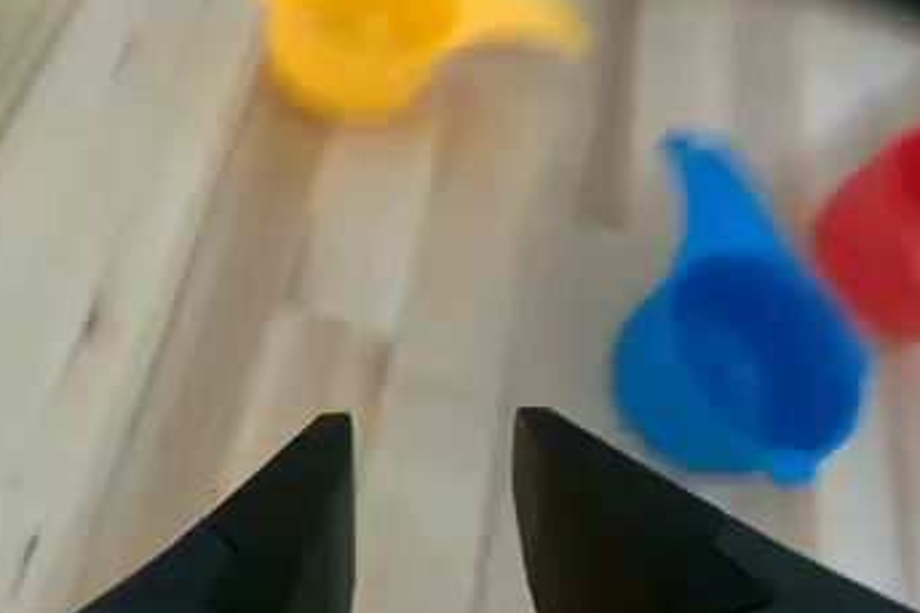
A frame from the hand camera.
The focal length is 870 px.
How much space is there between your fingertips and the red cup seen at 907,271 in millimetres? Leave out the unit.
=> 317
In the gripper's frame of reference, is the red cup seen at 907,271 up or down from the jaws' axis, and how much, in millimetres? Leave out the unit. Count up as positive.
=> -52
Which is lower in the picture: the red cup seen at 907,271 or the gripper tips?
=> the gripper tips
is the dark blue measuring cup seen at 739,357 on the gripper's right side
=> yes
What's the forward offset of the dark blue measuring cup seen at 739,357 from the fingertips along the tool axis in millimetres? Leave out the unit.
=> 211
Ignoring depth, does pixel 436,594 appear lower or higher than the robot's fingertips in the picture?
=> lower
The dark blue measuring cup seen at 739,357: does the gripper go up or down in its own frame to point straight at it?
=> down
